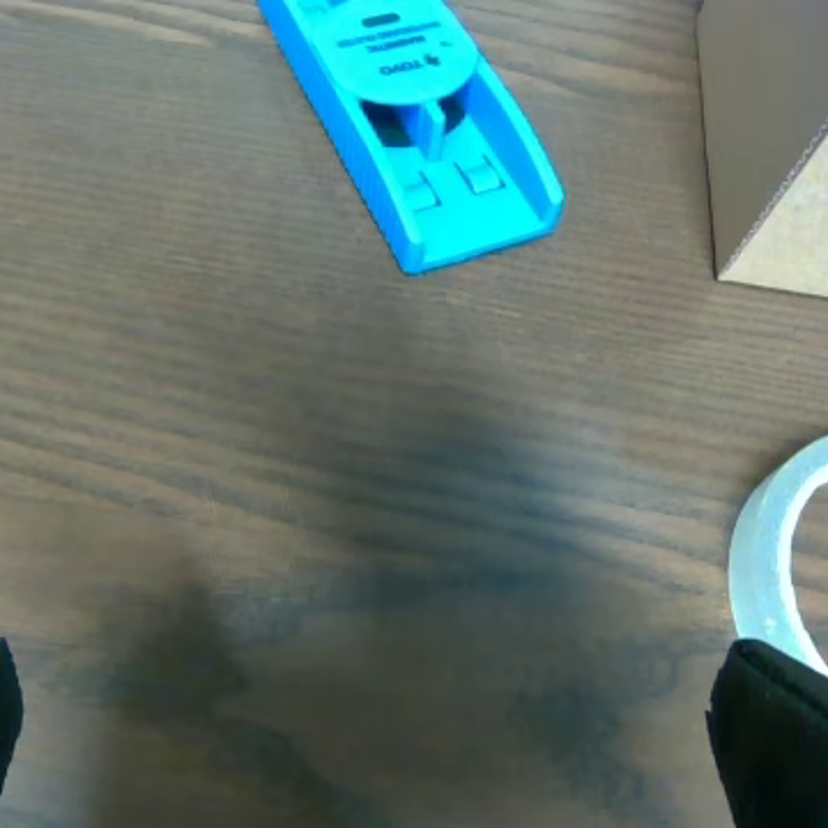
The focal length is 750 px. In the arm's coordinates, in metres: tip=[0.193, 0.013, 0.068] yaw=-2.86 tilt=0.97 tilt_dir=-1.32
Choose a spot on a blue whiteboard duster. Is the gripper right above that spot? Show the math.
Blue whiteboard duster: at (438, 148)
Going straight down, the gripper lands at: (337, 742)
Error right in the picture ~ 0.027 m
Error up in the picture ~ 0.171 m
Picture right, in the arm's axes = (cos(yaw), sin(yaw)) = (cos(-2.86), sin(-2.86)) = (-0.961, -0.278)
Picture up, in the arm's axes = (-sin(yaw), cos(yaw)) = (0.278, -0.961)
Move = error right * picture right + error up * picture up = 0.027 * (-0.961, -0.278) + 0.171 * (0.278, -0.961) = (0.022, -0.172) m
Goal = tip + move = (0.193, 0.013) + (0.022, -0.172) = (0.215, -0.159) m
Length of the move = sqrt(0.022**2 + (-0.172)**2) = 0.173 m
Lined up (within 0.02 m)? 0.173 >= 0.02, so no
